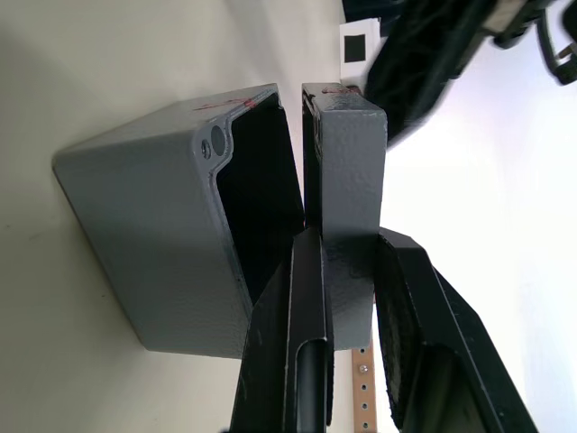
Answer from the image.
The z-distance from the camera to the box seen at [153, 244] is 9 centimeters.
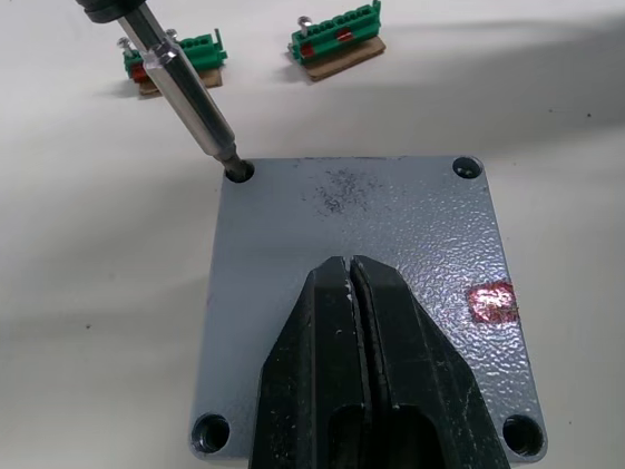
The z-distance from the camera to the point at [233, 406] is 9 centimeters.
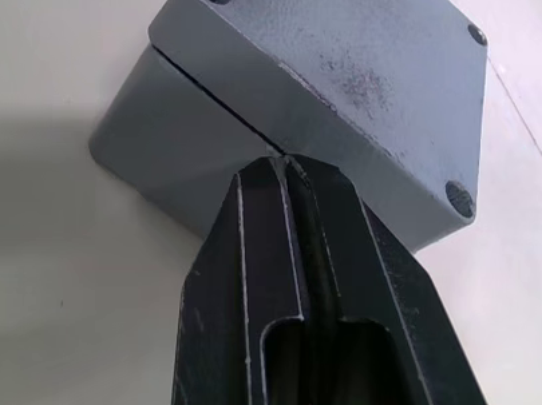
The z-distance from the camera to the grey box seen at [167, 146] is 12 centimeters.
